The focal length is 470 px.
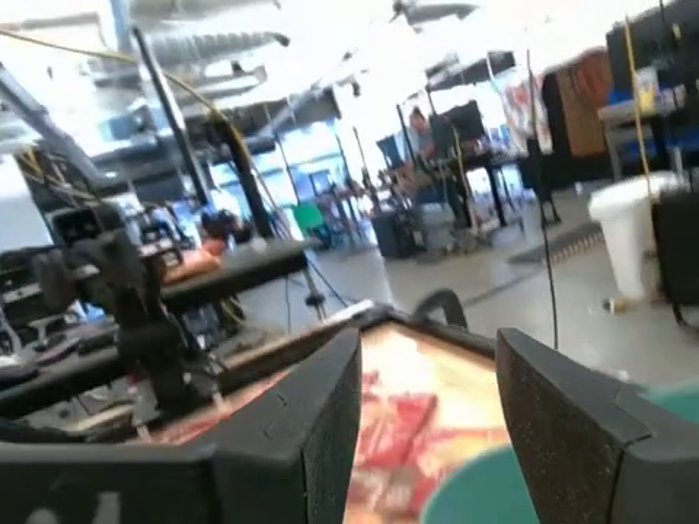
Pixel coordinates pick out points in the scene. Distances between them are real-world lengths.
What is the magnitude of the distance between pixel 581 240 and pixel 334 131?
9.608ft

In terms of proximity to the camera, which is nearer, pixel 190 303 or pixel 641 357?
pixel 190 303

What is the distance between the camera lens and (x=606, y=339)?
2.166 m

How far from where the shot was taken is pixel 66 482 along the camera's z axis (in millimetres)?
36

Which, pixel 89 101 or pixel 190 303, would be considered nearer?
pixel 190 303

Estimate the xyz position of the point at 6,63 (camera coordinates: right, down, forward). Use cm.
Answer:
(-276.6, -161.2, 404.9)

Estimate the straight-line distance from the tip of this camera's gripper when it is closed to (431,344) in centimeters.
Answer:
58.8

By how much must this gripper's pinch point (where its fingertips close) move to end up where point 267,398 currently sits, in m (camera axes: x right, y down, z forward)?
(-0.032, 0.001, -0.036)

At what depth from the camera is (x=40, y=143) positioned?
4.830 metres

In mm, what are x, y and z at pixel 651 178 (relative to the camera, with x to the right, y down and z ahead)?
(1650, -458, 2423)

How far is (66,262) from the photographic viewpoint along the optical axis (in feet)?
1.760

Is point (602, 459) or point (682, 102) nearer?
point (602, 459)

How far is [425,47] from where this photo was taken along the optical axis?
506.9 cm

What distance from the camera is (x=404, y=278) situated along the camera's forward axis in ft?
14.418

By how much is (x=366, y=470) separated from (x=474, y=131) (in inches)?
179.03

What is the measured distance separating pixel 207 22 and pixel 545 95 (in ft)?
12.207

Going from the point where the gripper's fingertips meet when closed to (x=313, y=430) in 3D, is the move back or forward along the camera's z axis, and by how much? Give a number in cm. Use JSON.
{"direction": "back", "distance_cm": 4.4}

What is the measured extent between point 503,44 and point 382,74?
1324 millimetres

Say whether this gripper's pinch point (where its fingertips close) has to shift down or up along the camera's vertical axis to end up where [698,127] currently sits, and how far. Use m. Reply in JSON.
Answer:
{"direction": "up", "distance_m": 0.739}

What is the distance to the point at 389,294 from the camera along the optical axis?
159.48 inches

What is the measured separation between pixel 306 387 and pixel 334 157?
547.3cm

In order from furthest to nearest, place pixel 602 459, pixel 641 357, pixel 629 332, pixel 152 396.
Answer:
pixel 629 332 → pixel 641 357 → pixel 152 396 → pixel 602 459

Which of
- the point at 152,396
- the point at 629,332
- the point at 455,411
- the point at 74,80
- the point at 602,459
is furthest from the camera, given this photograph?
the point at 74,80

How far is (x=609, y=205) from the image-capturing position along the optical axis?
2.324 meters

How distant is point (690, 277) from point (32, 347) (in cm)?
247.6

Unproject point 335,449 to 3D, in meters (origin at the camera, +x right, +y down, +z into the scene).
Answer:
(-0.002, 0.031, 0.077)

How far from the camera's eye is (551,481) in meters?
0.077
